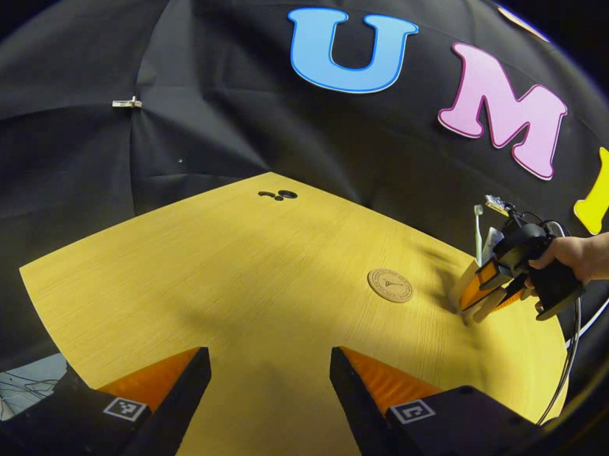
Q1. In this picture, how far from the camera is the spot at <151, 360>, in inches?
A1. Around 7.2 in

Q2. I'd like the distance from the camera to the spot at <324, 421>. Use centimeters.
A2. Around 17.1 cm

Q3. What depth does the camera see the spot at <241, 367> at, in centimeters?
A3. Around 21.1 cm

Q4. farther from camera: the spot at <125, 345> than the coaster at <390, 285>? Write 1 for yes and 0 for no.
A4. 0

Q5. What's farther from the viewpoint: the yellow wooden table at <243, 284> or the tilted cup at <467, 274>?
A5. The tilted cup

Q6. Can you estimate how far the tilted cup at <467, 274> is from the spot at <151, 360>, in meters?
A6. Around 0.508 m

